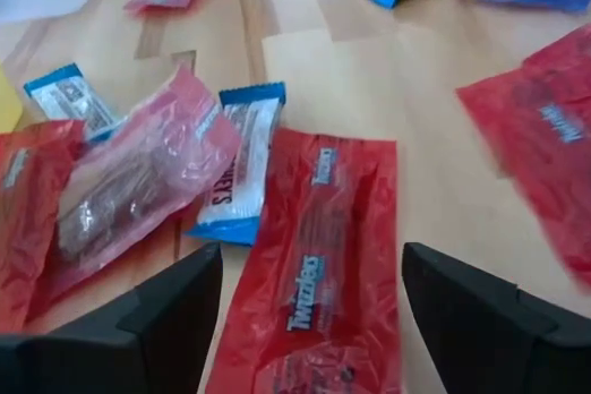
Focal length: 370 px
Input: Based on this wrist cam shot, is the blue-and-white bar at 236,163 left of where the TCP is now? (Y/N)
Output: Y
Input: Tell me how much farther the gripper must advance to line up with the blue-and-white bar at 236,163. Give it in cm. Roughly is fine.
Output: 5 centimetres
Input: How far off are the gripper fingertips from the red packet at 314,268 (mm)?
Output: 16 millimetres
